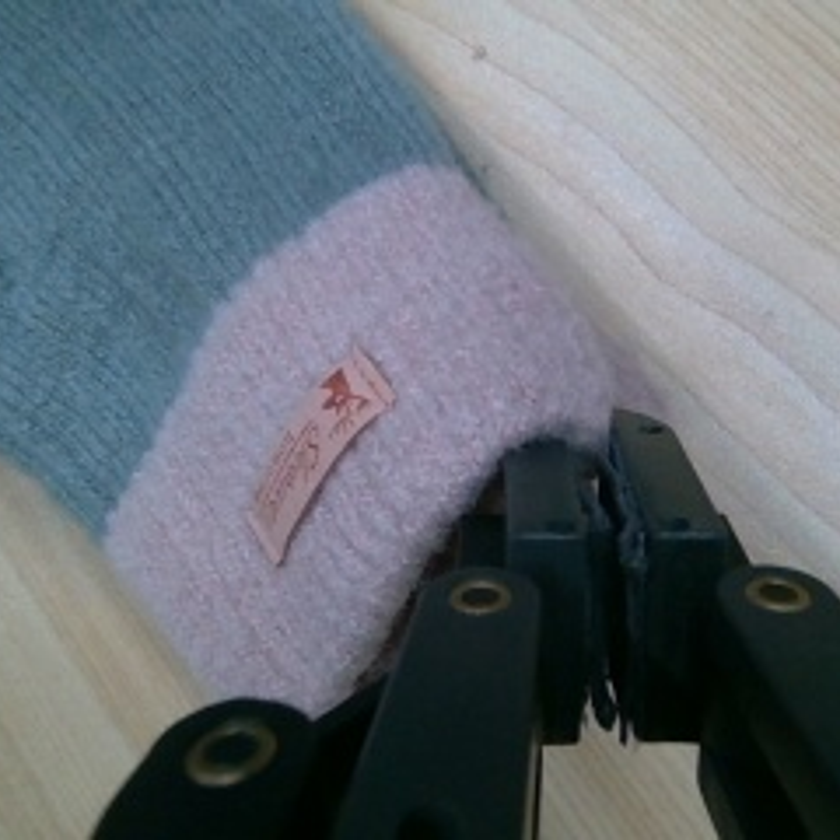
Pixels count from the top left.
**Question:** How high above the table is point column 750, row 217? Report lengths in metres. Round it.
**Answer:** 0.00

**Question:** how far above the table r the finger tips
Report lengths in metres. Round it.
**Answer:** 0.04

